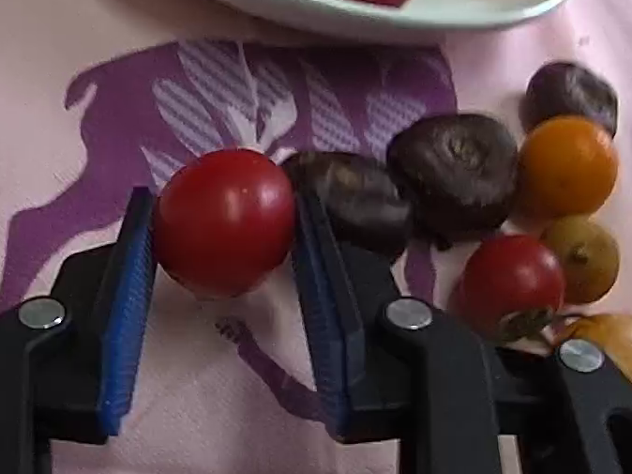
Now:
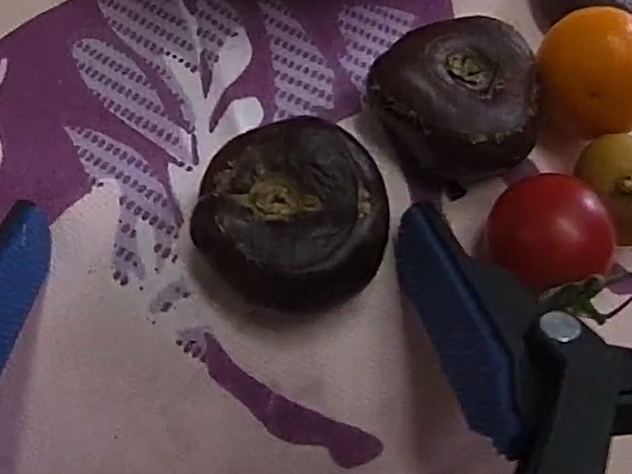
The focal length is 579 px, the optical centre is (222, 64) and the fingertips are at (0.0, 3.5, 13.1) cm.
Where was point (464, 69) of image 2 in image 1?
[462, 150]
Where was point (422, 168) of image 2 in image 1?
[419, 222]
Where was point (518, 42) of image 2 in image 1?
[505, 137]
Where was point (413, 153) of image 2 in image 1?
[414, 210]
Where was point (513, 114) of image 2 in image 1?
[495, 189]
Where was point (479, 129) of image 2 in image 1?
[468, 195]
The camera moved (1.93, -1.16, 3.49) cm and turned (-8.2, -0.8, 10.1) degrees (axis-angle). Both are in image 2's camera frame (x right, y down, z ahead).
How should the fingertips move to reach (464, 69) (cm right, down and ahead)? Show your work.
In image 1: (462, 150)
Lens distortion: too large to triangulate
Depth by eye: about 12.5 cm
Right of the camera: about 5.6 cm
Down from the camera: about 0.1 cm
From the fingertips = (right, down, depth) - fingertips = (5.6, 0.1, 12.5) - (0.0, 3.5, 13.1) = (5.6, -3.4, -0.6) cm
Would closing now pinch that exact spot? no
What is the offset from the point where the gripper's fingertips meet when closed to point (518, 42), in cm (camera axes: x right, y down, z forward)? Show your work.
In image 1: (505, 137)
Lens distortion: too large to triangulate
Depth by eye: about 12.9 cm
Right of the camera: about 7.3 cm
Down from the camera: about -0.5 cm
From the fingertips = (right, down, depth) - fingertips = (7.3, -0.5, 12.9) - (0.0, 3.5, 13.1) = (7.3, -4.0, -0.2) cm
Would closing now pinch that exact spot? no
